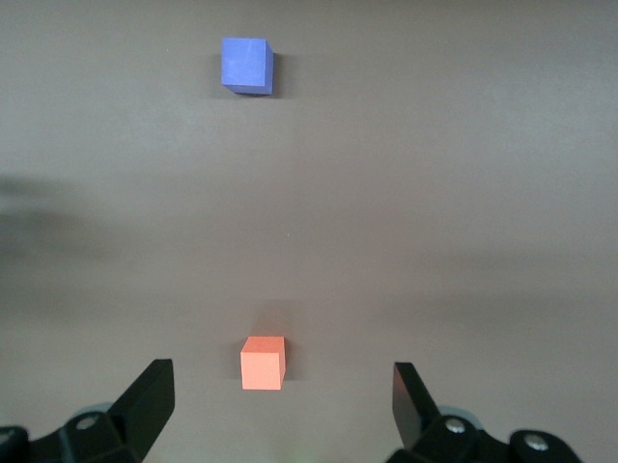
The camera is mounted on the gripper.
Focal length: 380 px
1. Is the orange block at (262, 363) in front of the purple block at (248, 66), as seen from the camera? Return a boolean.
False
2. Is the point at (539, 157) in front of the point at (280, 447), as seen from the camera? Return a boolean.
True
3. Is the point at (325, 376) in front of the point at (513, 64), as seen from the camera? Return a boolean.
False
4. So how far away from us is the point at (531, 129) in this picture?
54.9 cm.
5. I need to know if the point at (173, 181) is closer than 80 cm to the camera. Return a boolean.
True
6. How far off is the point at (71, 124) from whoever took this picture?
58.1 cm.
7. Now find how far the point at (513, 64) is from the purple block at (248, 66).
37.7 cm.
